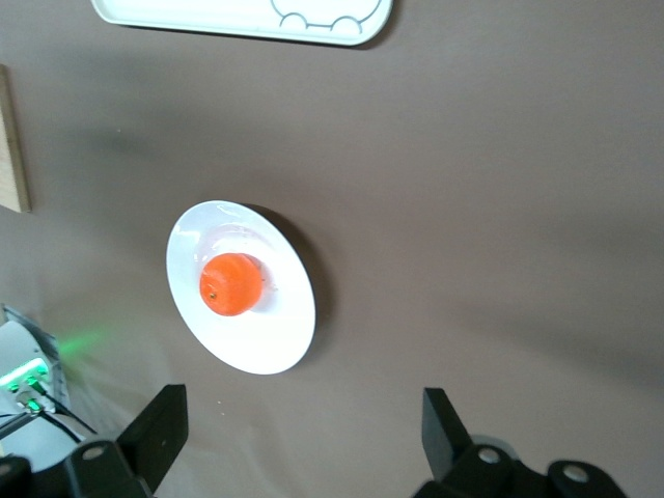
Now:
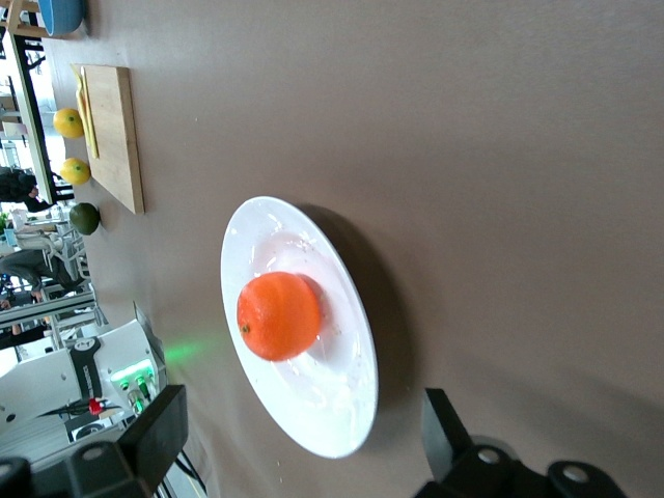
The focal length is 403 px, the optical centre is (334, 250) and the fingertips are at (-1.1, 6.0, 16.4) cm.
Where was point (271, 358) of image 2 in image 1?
[230, 314]
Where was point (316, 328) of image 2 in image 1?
[260, 289]
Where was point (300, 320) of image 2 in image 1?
[251, 284]
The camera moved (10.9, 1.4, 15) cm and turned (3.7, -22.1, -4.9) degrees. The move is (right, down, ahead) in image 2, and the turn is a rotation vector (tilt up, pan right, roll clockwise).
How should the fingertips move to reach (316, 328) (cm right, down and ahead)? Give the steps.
Same point in image 1: (260, 289)
Lens distortion: small
Corrected for the turn = (260, 289) rotated by (-3.7, 22.1, 4.9) degrees = (413, 316)
Parallax in x = 413 − 316 = 97 px
Pixels from centre = 413 − 334 = 79 px
Depth = (focal length × move right − pixels from centre × move ahead) / parallax = (403 × 10.9 − 79 × 15) / 97 = (4392.7 − 1185) / 97 = 3207.7 / 97 = 33.1 cm
Right of the camera = (x − centre x) × depth / focal length = (316 − 334) × 33.1 / 403 = -1.5 cm
Down from the camera = (y − centre y) × depth / focal length = (328 − 250) × 33.1 / 403 = 6.4 cm
From the fingertips = (right, down, depth) − fingertips = (-1.5, 6.4, 33.1) − (-1.1, 6.0, 16.4) = (-0.4, 0.4, 16.7) cm
Is that point where the fingertips would close? no
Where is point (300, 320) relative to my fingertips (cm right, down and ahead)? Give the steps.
Same point in image 1: (251, 284)
Lens distortion: small
Corrected for the turn = (251, 284) rotated by (-3.7, 22.1, 4.9) degrees = (404, 310)
Parallax in x = 404 − 300 = 104 px
Pixels from centre = 404 − 334 = 70 px
Depth = (focal length × move right − pixels from centre × move ahead) / parallax = (403 × 10.9 − 70 × 15) / 104 = (4392.7 − 1050) / 104 = 3342.7 / 104 = 32.1 cm
Right of the camera = (x − centre x) × depth / focal length = (300 − 334) × 32.1 / 403 = -2.7 cm
Down from the camera = (y − centre y) × depth / focal length = (320 − 250) × 32.1 / 403 = 5.6 cm
From the fingertips = (right, down, depth) − fingertips = (-2.7, 5.6, 32.1) − (-1.1, 6.0, 16.4) = (-1.6, -0.4, 15.7) cm
Is that point where the fingertips would close? no
